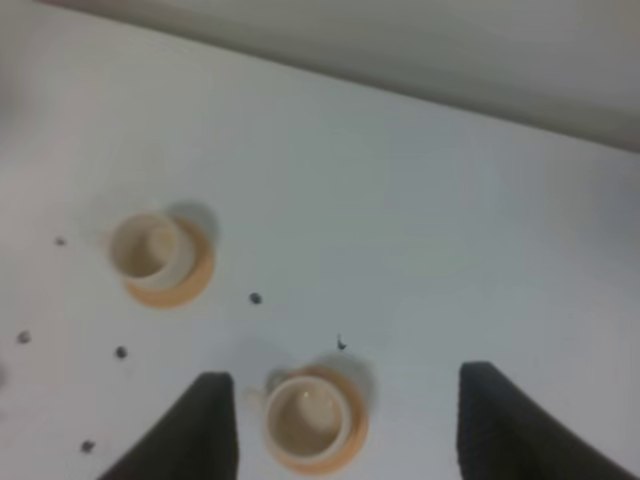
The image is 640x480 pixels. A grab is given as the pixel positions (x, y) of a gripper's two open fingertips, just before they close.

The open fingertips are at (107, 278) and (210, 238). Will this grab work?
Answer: Yes

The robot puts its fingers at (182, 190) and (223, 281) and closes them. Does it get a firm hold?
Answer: No

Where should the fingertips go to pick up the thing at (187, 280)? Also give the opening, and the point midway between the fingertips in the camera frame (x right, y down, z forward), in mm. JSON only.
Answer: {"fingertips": [[130, 299], [190, 217]], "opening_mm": 77, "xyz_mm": [-121, 11, 466]}

